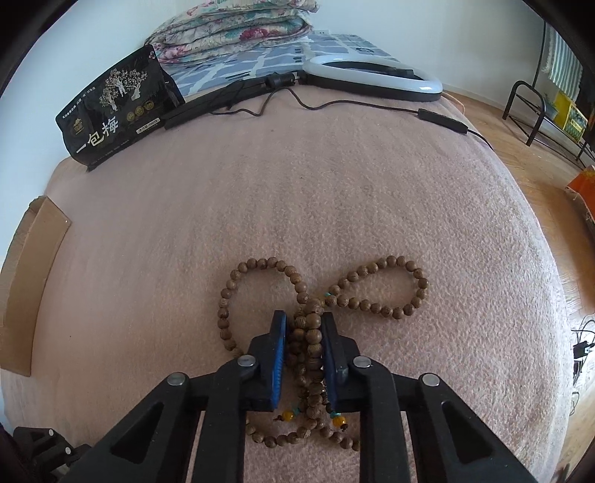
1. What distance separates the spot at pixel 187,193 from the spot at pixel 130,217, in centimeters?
7.1 cm.
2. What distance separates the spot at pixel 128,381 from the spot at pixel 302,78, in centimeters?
43.2 cm.
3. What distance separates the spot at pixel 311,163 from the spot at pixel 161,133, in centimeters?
26.6 cm.
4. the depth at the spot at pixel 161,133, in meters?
0.270 m.
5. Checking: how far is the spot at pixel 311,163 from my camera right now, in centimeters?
18.5 cm.
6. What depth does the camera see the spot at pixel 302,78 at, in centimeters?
28.3 cm.
